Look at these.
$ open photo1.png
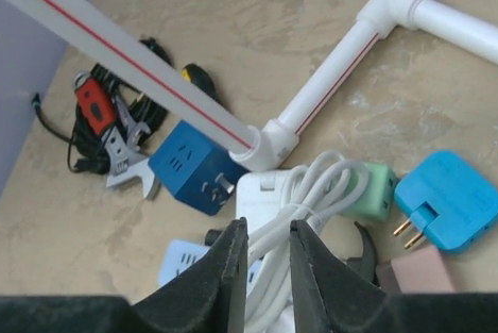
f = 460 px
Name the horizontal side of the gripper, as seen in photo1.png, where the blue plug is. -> Right
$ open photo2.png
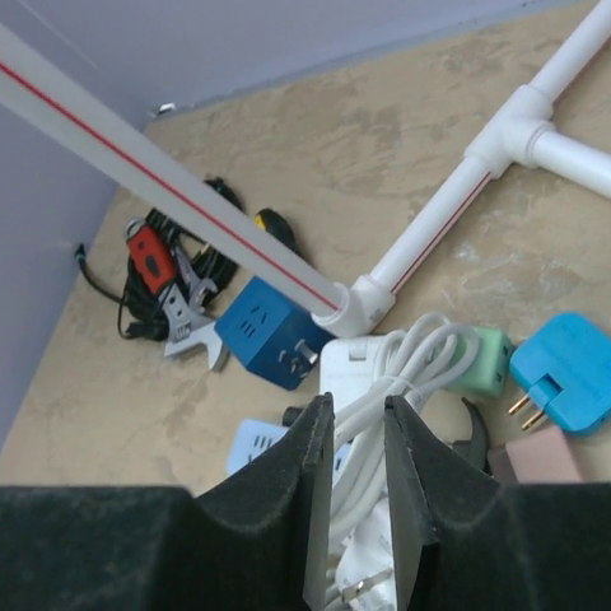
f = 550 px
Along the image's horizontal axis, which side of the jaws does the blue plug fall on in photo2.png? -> Right
